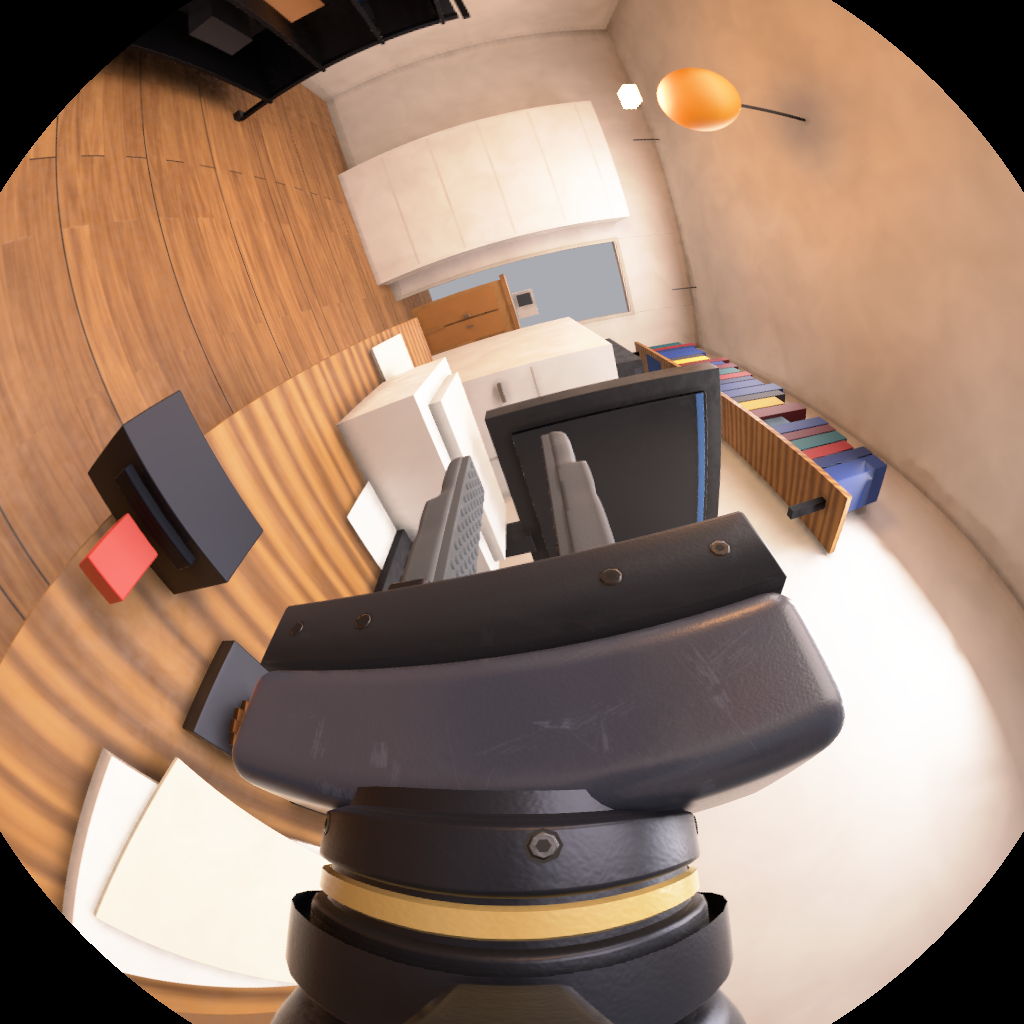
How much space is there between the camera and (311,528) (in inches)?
20.84

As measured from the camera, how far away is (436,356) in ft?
8.890

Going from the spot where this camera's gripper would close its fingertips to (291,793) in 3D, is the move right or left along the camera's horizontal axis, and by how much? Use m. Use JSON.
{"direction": "left", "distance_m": 0.039}

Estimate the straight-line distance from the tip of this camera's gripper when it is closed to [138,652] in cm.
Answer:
39.0

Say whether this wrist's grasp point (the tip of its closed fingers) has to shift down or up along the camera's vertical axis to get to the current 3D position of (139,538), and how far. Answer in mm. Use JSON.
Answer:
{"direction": "down", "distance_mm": 41}

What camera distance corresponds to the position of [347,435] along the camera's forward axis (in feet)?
2.197

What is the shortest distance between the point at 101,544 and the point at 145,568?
0.148 feet

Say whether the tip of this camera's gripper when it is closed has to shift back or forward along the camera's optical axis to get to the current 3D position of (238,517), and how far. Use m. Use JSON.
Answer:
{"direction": "forward", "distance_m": 0.112}

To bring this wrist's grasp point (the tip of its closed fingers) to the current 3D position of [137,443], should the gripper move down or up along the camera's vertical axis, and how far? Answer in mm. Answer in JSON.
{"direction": "up", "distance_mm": 31}

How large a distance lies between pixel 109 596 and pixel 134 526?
6.2 centimetres

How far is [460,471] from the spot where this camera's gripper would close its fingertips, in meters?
0.025

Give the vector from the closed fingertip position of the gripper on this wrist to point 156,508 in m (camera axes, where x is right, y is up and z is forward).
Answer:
(-0.280, -0.018, 0.034)

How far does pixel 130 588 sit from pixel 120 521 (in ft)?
0.171

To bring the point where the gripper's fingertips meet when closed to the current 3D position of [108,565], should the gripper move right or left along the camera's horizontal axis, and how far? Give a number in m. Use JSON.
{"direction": "left", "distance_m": 0.296}

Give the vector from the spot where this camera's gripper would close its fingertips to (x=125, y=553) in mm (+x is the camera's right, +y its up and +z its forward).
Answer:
(-295, -52, 8)

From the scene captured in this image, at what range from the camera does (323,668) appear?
63mm

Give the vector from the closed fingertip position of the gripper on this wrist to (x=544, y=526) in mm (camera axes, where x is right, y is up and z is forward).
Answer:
(88, -59, 821)

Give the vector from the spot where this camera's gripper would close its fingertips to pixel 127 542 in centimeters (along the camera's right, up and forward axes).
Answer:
(-29.6, -4.4, 1.2)

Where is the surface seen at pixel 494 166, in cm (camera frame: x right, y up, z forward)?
(-14.8, 292.4, 209.0)

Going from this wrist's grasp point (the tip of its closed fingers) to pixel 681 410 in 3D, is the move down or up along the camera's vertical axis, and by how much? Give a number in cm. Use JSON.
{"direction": "up", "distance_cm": 22.0}
